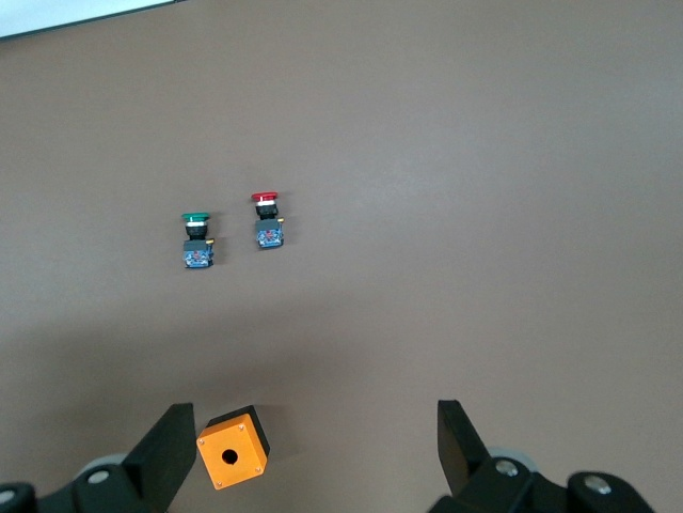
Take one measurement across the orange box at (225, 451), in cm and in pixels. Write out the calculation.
Real span: about 9.0 cm
Opposite edges: (203, 459), (265, 437)
Apparent span = sqrt((265 - 203)^2 + (459 - 437)^2) = 66 px
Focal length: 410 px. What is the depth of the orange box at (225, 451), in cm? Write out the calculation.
Depth = focal length * real span / apparent span = 410 * 9.0 / 66 = 55.9 cm
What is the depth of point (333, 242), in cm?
61.0
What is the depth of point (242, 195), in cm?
60.4
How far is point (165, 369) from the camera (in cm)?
61.9
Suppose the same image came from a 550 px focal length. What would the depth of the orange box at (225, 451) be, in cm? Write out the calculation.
Depth = focal length * real span / apparent span = 550 * 9.0 / 66 = 75.0 cm
